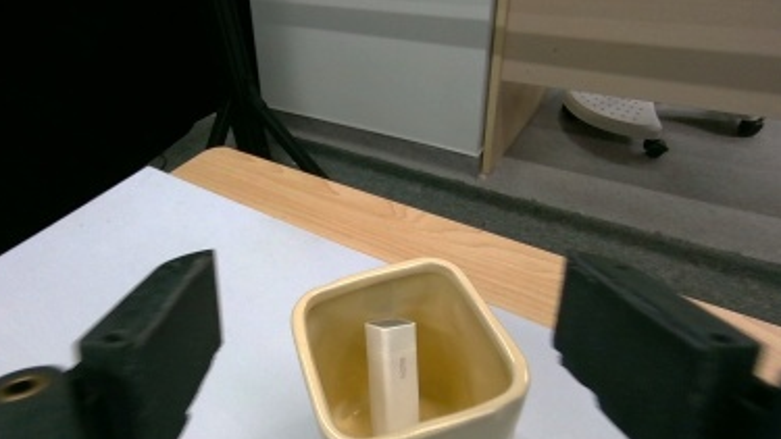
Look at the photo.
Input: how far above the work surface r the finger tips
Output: 176 millimeters
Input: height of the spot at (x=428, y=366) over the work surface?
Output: 36 millimeters
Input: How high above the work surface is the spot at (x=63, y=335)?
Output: 0 millimeters
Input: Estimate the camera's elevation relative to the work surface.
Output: 258 millimeters
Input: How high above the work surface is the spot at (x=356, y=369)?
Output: 46 millimeters
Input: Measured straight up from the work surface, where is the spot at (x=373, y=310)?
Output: 87 millimeters
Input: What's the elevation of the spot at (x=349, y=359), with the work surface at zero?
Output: 57 millimeters
